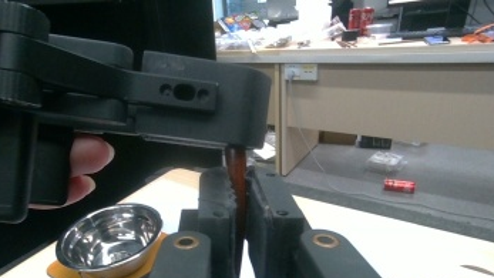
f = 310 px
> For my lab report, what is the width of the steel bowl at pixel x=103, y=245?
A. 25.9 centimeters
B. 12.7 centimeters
B
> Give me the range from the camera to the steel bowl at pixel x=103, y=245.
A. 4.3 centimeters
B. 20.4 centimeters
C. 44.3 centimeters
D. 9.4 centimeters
C
